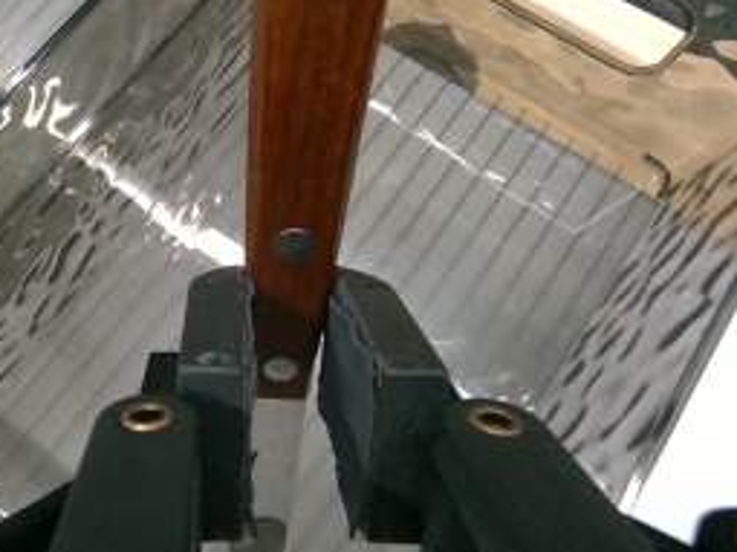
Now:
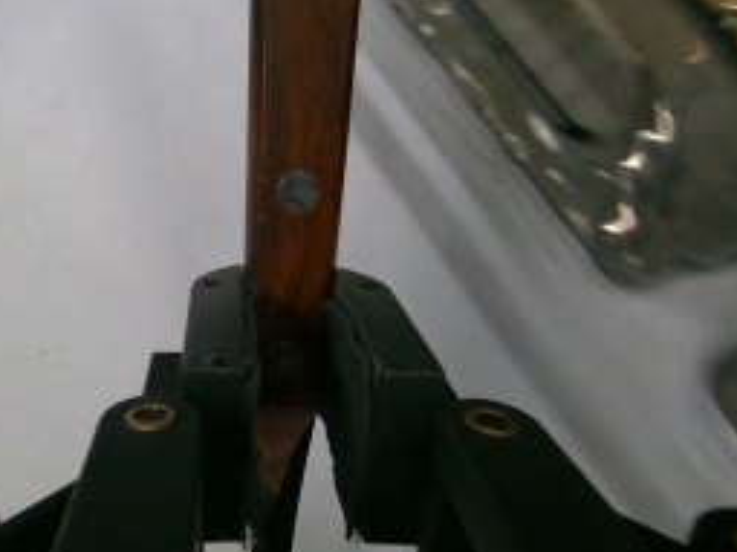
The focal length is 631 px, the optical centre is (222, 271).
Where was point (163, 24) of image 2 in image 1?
out of view
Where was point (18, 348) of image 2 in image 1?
out of view
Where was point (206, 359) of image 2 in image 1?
on the gripper
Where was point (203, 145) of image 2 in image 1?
out of view
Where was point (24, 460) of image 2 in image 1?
out of view
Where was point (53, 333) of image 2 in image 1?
out of view
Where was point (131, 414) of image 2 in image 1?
on the gripper
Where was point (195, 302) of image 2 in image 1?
on the gripper
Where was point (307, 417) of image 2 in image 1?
on the gripper
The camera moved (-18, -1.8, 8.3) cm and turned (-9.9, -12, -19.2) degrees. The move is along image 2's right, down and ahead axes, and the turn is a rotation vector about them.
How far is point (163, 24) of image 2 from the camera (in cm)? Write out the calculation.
Match in image 1: out of view, so can't triangulate
Estimated depth ≈ 18.4 cm
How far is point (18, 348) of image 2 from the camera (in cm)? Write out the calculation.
Match in image 1: out of view, so can't triangulate
Estimated depth ≈ 17.4 cm
